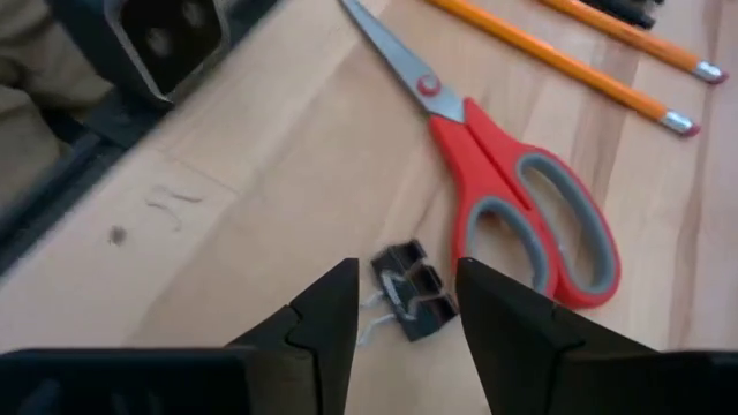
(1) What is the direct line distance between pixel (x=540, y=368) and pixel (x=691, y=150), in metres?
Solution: Around 0.197 metres, point to point.
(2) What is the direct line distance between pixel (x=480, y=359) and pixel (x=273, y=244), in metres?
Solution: Around 0.082 metres, point to point.
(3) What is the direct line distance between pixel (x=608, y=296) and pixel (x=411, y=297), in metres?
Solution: Around 0.079 metres, point to point.
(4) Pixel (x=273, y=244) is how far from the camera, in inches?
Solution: That's 5.4 inches.
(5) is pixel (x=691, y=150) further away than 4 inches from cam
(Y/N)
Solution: Y
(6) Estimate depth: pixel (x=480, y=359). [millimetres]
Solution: Its depth is about 88 millimetres.
